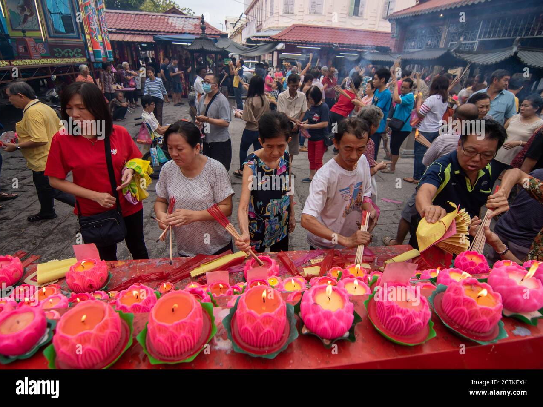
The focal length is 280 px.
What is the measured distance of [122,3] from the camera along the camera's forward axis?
27.8 meters

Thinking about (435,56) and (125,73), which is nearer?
(435,56)

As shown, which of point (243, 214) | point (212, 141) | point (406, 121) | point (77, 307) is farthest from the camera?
point (406, 121)

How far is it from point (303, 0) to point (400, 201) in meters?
24.2

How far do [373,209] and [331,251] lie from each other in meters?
0.54

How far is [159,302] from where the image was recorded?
0.86 m

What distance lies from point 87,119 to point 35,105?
90.4 inches

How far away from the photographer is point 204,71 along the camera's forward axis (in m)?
12.4

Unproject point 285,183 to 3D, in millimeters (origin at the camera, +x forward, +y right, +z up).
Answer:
(2389, 124, 172)

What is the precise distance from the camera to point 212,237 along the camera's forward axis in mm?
2257

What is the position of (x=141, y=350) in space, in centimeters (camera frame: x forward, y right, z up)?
(85, -40, -45)

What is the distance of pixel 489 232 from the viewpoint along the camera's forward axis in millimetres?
1737

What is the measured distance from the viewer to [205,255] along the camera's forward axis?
2.09 m

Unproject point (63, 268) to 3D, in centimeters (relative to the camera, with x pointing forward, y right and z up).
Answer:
(177, -134, -42)

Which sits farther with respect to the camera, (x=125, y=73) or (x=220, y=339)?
(x=125, y=73)

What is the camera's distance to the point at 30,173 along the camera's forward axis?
5.70m

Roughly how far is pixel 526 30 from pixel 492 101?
6.66 m

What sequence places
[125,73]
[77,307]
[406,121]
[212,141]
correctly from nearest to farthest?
1. [77,307]
2. [212,141]
3. [406,121]
4. [125,73]

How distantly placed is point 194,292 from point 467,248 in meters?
1.53

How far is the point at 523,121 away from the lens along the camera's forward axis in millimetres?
3998

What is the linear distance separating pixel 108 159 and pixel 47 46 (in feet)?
32.7

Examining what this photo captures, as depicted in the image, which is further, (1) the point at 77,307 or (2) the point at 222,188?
(2) the point at 222,188

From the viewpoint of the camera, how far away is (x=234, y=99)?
50.4 feet
